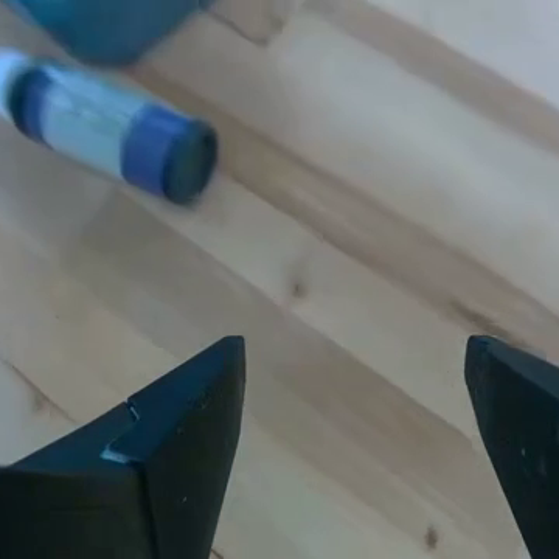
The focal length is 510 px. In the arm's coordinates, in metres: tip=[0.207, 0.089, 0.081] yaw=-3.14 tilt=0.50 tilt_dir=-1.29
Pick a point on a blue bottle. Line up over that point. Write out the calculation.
Blue bottle: at (107, 30)
Where the gripper would land: (383, 355)
Gap right in the picture: about -0.116 m
Gap up in the picture: about 0.138 m
Picture right, in the arm's axes = (cos(yaw), sin(yaw)) = (cos(-3.14), sin(-3.14)) = (-1.000, -0.002)
Picture up, in the arm's axes = (-sin(yaw), cos(yaw)) = (0.002, -1.000)
Move = gap right * picture right + gap up * picture up = -0.116 * (-1.000, -0.002) + 0.138 * (0.002, -1.000) = (0.116, -0.138) m
New position = tip + move = (0.207, 0.089) + (0.116, -0.138) = (0.323, -0.049) m
Distance to move = sqrt(0.116^2 + (-0.138)^2) = 0.180 m
Lined up before the move (within 0.02 m)? 0.180 >= 0.02, so no
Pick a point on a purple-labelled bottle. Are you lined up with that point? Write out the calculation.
Purple-labelled bottle: at (100, 123)
Where the gripper would land: (383, 355)
Gap right in the picture: about -0.104 m
Gap up in the picture: about 0.086 m
Picture right, in the arm's axes = (cos(yaw), sin(yaw)) = (cos(-3.14), sin(-3.14)) = (-1.000, -0.002)
Picture up, in the arm's axes = (-sin(yaw), cos(yaw)) = (0.002, -1.000)
Move = gap right * picture right + gap up * picture up = -0.104 * (-1.000, -0.002) + 0.086 * (0.002, -1.000) = (0.104, -0.086) m
New position = tip + move = (0.207, 0.089) + (0.104, -0.086) = (0.311, 0.003) m
Distance to move = sqrt(0.104^2 + (-0.086)^2) = 0.135 m
Lined up (within 0.02 m)? 0.135 >= 0.02, so no
